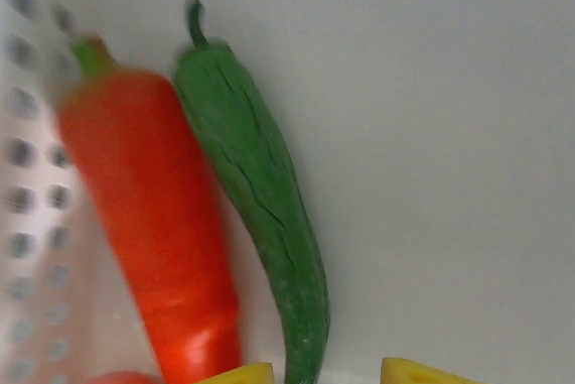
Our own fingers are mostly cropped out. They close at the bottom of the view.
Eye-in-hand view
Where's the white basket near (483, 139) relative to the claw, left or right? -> Right for the white basket near (483, 139).
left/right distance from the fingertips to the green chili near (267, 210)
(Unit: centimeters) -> It comes to 1.9 cm to the left.
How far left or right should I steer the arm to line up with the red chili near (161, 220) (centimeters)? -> Roughly 5.3 cm to the left for the red chili near (161, 220).
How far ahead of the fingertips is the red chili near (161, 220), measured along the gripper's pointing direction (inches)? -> 1.8 in along the approach axis.
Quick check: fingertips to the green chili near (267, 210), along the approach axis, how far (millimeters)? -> Approx. 48 mm.
